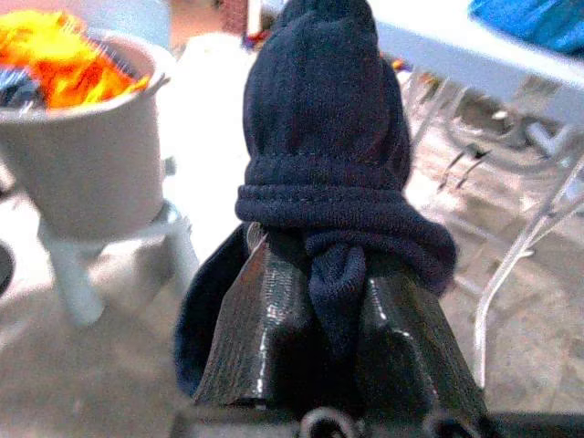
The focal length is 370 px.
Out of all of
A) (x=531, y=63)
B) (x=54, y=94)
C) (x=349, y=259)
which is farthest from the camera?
(x=54, y=94)

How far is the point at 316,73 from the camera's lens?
0.270 feet

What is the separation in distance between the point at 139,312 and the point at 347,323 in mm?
973

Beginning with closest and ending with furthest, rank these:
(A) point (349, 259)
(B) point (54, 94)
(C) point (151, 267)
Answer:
(A) point (349, 259)
(B) point (54, 94)
(C) point (151, 267)

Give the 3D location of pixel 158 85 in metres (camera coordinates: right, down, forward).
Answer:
(-0.210, -0.206, 0.591)

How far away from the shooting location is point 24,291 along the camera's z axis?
0.943m

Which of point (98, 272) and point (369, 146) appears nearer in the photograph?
point (369, 146)

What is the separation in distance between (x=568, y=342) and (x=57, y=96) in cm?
125.0

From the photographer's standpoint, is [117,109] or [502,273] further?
[502,273]

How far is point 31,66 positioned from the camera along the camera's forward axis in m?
0.530

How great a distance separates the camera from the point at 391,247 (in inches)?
2.84

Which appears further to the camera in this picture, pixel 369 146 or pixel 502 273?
pixel 502 273

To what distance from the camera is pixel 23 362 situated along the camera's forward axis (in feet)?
2.740

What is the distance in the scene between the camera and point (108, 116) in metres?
0.520

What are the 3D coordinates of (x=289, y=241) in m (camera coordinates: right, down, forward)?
(0.000, 0.005, 0.074)

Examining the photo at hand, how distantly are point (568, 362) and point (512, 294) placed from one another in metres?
0.205

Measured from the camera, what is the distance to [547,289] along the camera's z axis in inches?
43.15

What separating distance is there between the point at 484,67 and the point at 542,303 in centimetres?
93.1

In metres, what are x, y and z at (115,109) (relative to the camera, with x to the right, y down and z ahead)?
(-0.247, -0.150, 0.524)

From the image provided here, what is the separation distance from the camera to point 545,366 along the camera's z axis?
0.925m

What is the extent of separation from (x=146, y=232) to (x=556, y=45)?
71.5 centimetres

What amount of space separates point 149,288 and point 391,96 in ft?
3.255

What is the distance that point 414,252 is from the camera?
74 millimetres
